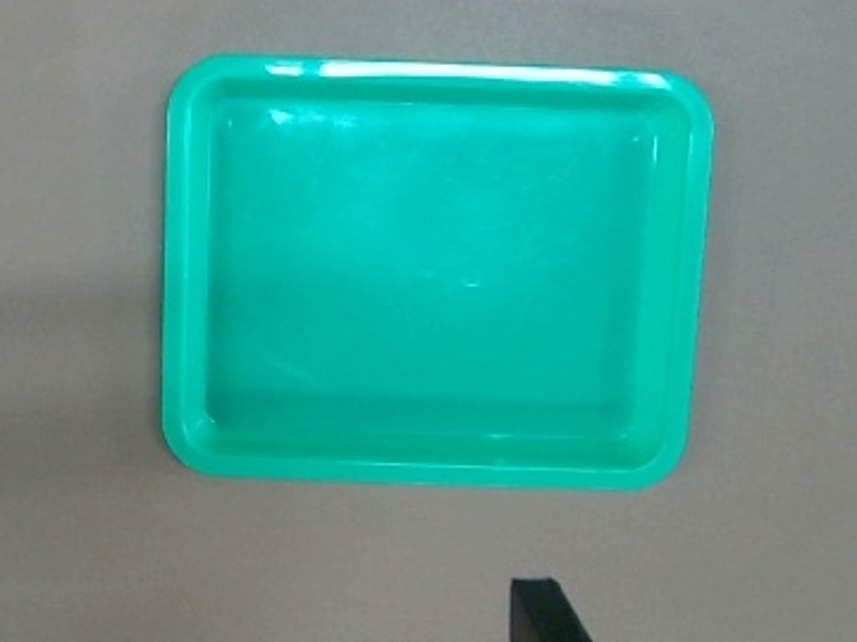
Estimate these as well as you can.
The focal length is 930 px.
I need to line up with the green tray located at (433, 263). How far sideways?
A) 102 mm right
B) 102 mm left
A
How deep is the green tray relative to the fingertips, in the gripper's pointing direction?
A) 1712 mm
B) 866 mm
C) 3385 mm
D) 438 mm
D
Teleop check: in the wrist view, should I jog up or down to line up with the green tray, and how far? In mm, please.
8 mm up
